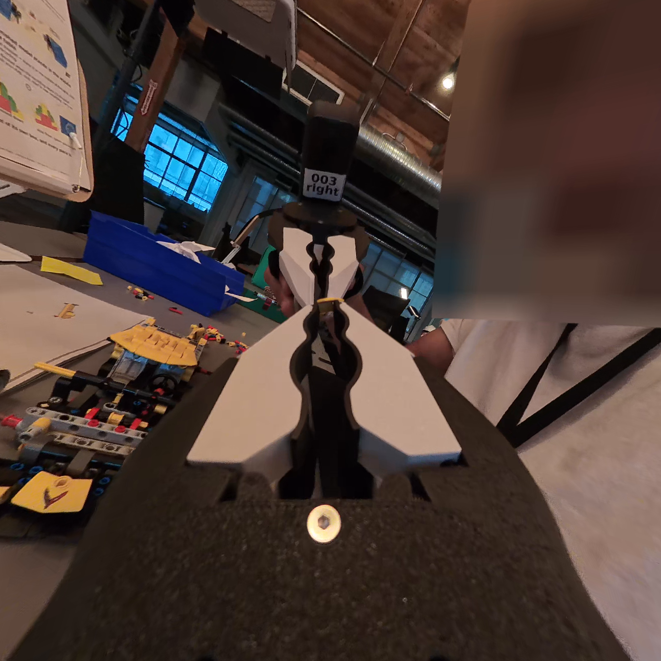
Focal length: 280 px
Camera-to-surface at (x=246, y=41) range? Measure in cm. Close to 73.5cm.
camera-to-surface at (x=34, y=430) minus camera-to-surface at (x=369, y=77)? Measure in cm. Roughly -326.0cm.
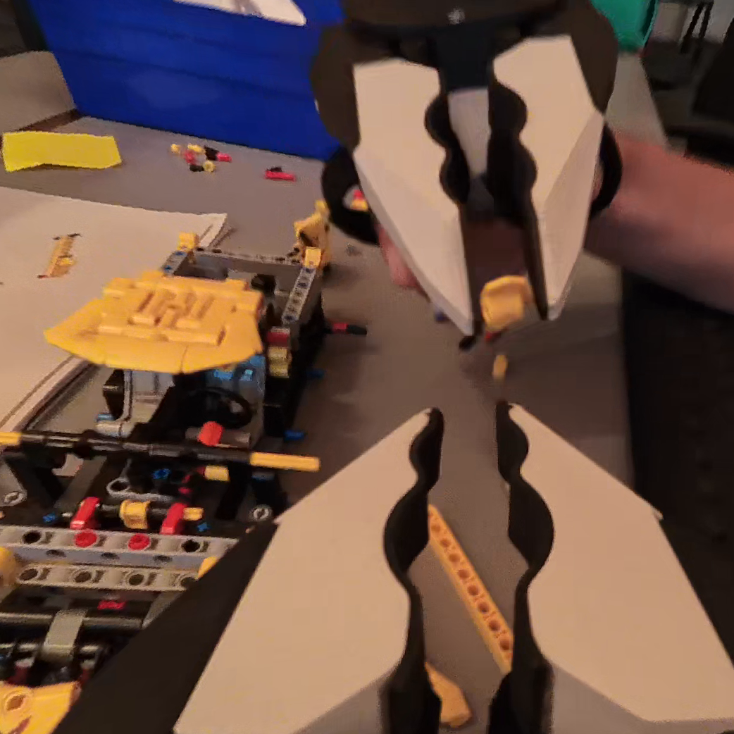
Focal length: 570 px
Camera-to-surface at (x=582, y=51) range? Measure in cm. Close to 17.4cm.
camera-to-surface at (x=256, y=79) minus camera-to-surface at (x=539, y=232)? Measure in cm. Roughly 42.0cm.
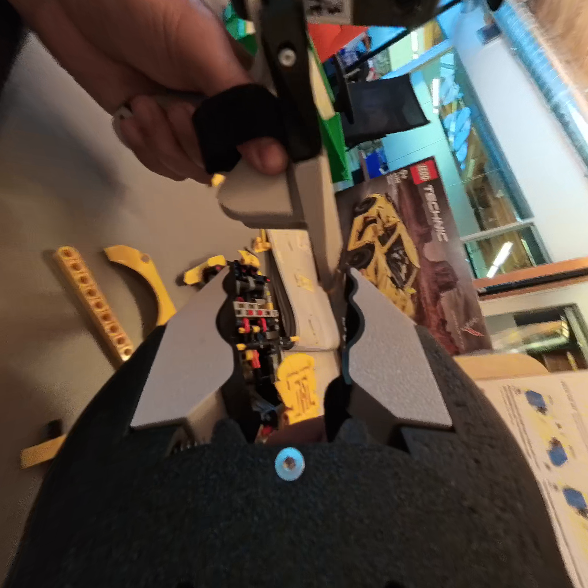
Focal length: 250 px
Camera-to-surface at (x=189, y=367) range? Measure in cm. Close to 7.5cm.
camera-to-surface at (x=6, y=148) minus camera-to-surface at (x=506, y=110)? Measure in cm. Roughly -355.3cm.
